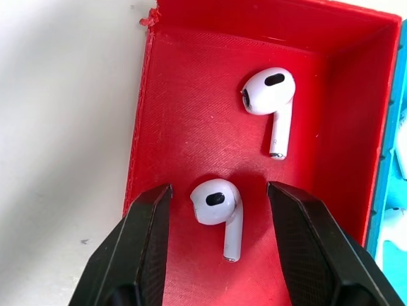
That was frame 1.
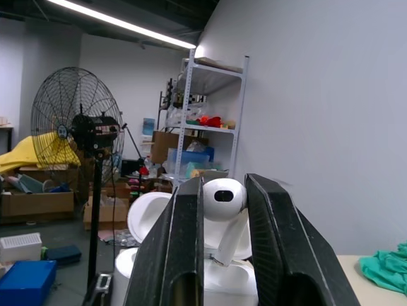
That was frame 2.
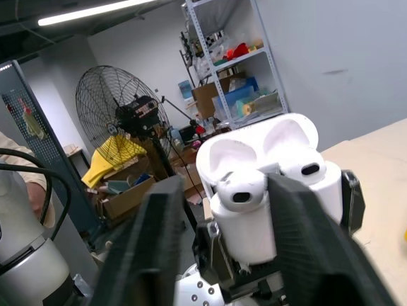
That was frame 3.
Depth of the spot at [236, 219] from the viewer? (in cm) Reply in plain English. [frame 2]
The distance from the camera to the spot at [236, 219] comes out to 11.5 centimetres.

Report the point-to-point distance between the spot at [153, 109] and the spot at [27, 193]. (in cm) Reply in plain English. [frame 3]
The actual distance between the spot at [153, 109] and the spot at [27, 193] is close to 106.7 centimetres.

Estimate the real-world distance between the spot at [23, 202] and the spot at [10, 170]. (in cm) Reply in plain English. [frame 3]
As the crow flies, the spot at [23, 202] to the spot at [10, 170] is 3.7 centimetres.

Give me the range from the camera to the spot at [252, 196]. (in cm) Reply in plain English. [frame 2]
The spot at [252, 196] is at a depth of 8.9 centimetres.

